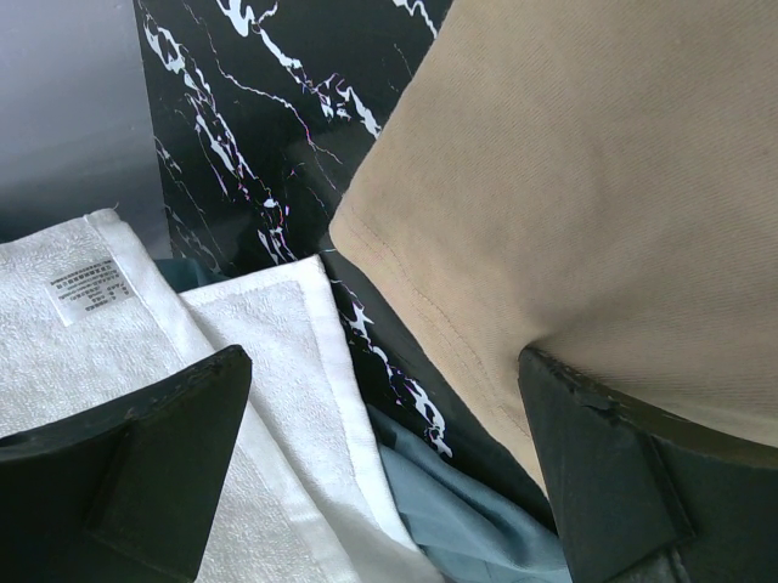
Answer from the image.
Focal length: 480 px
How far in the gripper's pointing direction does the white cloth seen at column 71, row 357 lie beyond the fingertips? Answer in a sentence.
Counting only the direction the gripper points, the white cloth seen at column 71, row 357 is ahead of the jaw tips by 4.3 centimetres.
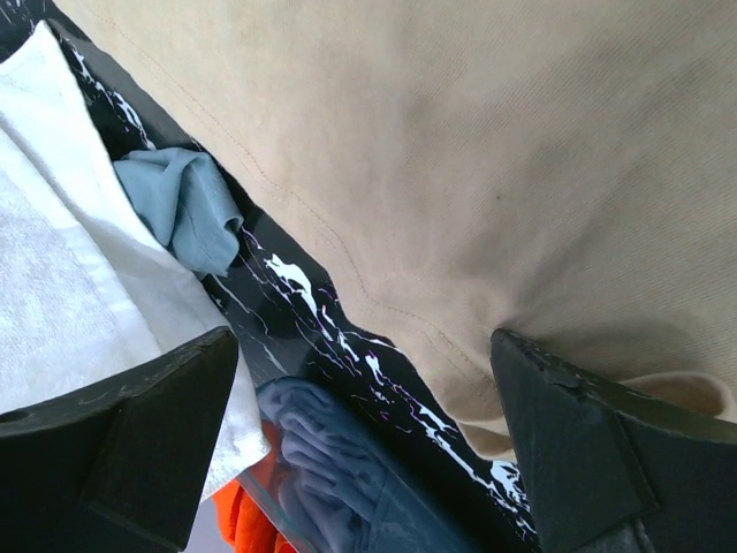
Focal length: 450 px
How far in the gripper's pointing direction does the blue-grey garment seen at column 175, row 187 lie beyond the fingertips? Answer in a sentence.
Counting only the direction the gripper points, the blue-grey garment seen at column 175, row 187 is ahead of the jaw tips by 11.5 centimetres.
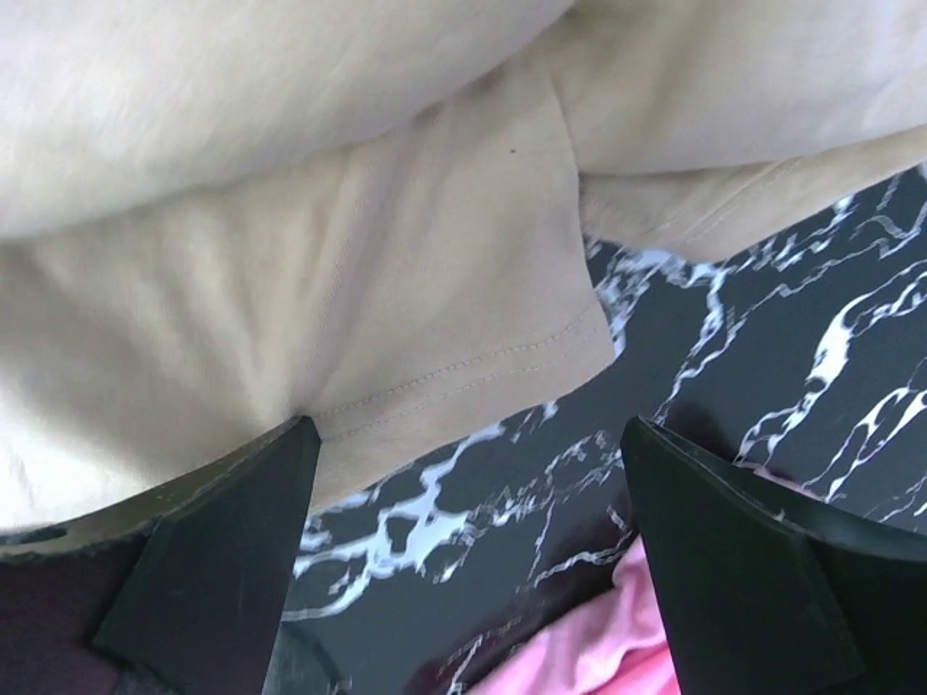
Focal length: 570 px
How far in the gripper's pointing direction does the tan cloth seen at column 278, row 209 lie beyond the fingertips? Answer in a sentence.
Counting only the direction the gripper points, the tan cloth seen at column 278, row 209 is ahead of the jaw tips by 1.8 centimetres.
